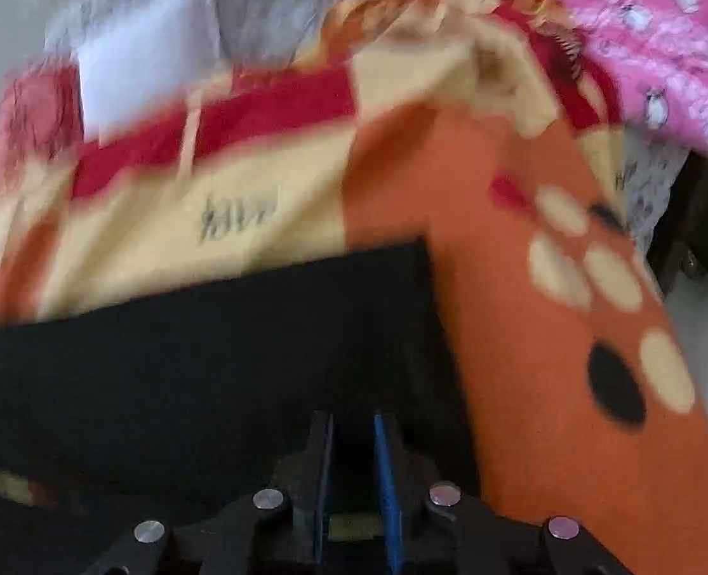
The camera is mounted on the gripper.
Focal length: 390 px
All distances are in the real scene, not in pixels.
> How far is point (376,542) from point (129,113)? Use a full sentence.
Taking depth into account, point (376,542) and point (129,113) are 0.865m apart.
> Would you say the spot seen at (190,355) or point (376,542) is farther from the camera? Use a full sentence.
Between the spot seen at (190,355) and point (376,542), the greater distance from the camera belongs to the spot seen at (190,355).
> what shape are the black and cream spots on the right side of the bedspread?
they're ovals.
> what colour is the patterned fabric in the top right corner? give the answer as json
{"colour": "pink"}
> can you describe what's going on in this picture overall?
a gripper is pointing at a dark, flat piece of what looks like cloth, laid on a colourful patterned bedspread. the bedspread mixes several colours in blocks, with some writing and printed shapes on it. more fabric is bunched up in the background, and the picture is a bit blurry.
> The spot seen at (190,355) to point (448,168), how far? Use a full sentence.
Measured point to point, the spot seen at (190,355) and point (448,168) are 0.158m apart.
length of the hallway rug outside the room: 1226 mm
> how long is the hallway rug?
the hallway rug is 1226 mm long.
